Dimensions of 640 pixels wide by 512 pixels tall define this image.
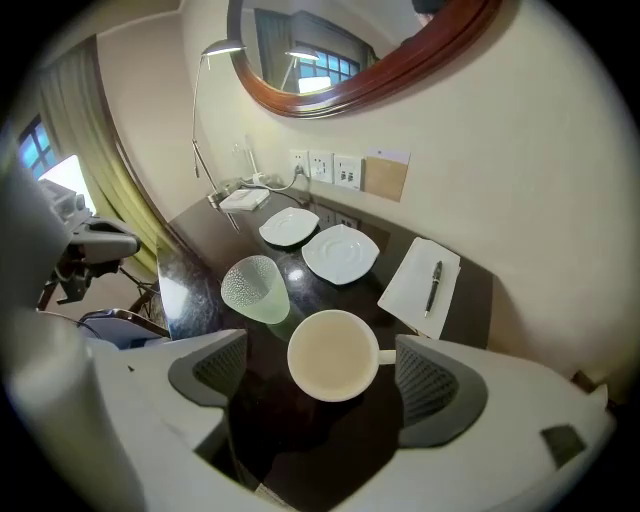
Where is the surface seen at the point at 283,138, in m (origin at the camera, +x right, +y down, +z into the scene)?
(-0.132, -0.417, 0.431)

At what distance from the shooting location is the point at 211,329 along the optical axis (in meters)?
0.224

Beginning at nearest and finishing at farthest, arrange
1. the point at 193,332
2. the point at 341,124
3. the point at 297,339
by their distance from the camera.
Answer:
the point at 297,339 < the point at 193,332 < the point at 341,124

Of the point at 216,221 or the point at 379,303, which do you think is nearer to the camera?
the point at 379,303

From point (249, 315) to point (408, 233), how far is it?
37.3cm

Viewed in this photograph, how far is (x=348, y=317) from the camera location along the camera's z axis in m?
0.140

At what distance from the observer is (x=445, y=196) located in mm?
247

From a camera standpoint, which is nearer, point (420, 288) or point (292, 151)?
point (420, 288)

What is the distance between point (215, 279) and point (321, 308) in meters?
0.249

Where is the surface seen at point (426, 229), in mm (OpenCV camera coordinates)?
(257, -72, 322)

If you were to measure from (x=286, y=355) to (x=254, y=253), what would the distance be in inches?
9.24

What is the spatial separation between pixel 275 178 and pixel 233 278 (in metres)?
0.577

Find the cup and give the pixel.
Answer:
[333,355]

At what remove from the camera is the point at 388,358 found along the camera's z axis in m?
0.119

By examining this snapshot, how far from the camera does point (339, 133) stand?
0.312 meters

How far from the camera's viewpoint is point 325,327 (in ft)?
0.472

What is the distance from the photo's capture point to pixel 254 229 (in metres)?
0.398

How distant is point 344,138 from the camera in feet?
1.030
